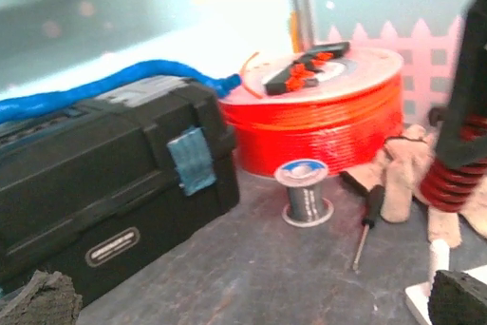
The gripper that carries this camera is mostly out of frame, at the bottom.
fingers to the screwdriver @ (x=375, y=196) how far

39.6 centimeters.

Determine if the red coil spring @ (x=447, y=188) is positioned left of the end effector. (yes/no)

No.

From the fingertips, how far forward (along the gripper axis) is the red coil spring @ (x=447, y=188)?

11.6 centimeters.

